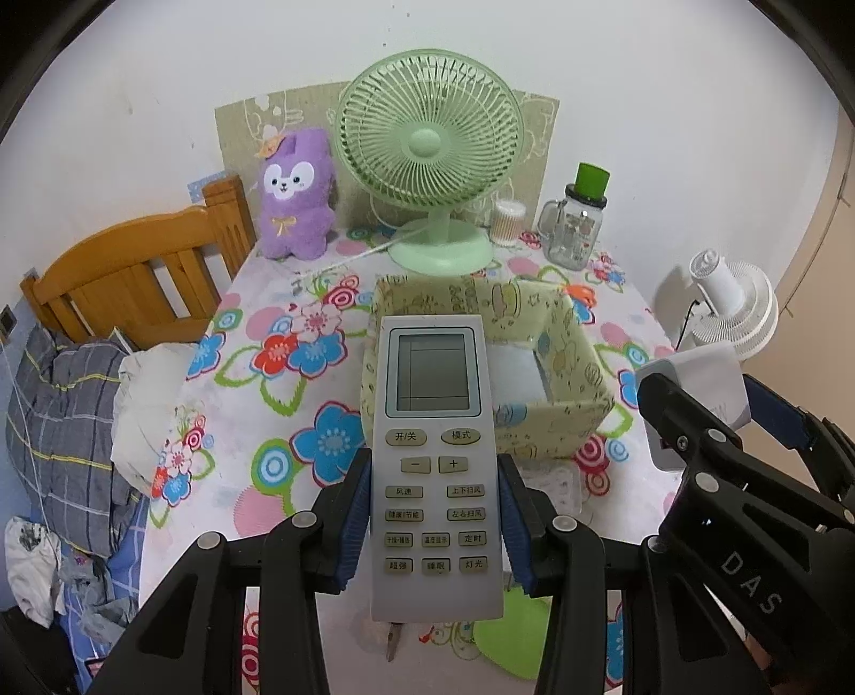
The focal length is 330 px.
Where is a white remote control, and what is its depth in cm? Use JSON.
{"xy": [434, 473], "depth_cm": 10.5}
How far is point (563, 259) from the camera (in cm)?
50.3
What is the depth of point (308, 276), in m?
0.47
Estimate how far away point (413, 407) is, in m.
0.12
